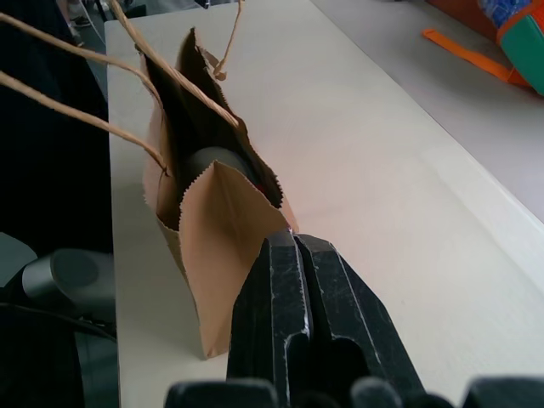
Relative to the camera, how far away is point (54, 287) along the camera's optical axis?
416 millimetres

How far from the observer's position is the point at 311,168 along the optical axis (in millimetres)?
357

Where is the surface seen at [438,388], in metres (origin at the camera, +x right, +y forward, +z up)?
(0.114, 0.222, -0.123)

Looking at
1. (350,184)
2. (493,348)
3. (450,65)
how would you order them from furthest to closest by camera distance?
(450,65), (350,184), (493,348)

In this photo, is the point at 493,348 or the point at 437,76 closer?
the point at 493,348

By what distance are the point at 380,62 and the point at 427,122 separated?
148 mm

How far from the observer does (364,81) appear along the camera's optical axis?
0.46 metres

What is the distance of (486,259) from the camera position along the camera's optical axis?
0.28 m

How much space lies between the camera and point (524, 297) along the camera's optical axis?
0.840 ft

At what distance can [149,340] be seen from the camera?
0.789ft

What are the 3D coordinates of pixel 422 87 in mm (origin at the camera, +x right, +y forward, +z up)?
(204, 440, 155)

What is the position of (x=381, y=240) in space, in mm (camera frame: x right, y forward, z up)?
(101, 298, -32)

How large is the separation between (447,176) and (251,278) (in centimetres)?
33.0

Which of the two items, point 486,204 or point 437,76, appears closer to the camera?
point 486,204

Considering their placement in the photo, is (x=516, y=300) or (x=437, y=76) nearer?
(x=516, y=300)

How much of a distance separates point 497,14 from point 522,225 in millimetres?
294

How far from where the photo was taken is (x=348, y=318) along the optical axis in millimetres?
61

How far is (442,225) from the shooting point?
0.30 metres

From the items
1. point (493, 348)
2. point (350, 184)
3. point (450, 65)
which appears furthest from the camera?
point (450, 65)

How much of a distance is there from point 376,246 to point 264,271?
0.805 feet

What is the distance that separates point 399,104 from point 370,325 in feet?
1.36

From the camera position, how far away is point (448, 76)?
1.492 ft

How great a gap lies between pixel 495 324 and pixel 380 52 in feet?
1.36
